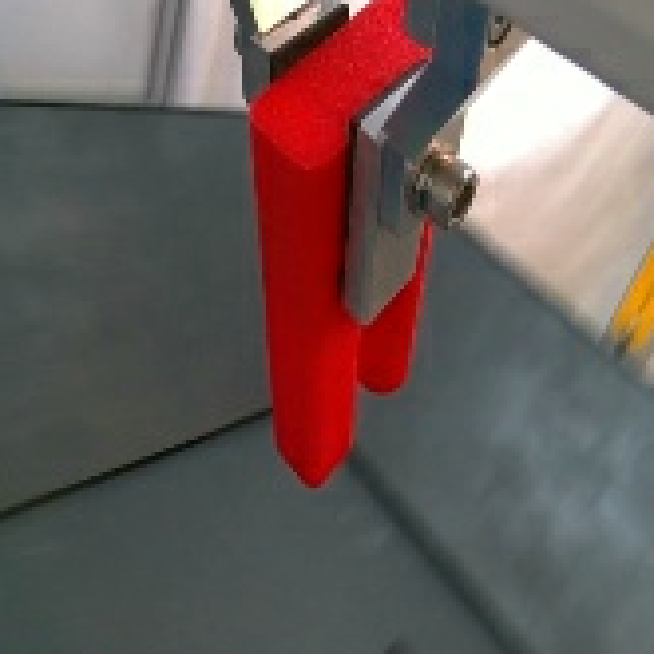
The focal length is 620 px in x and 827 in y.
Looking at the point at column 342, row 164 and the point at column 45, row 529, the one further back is the point at column 45, row 529.
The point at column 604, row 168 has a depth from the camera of 62 centimeters.
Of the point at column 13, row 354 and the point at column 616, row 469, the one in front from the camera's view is the point at column 13, row 354.
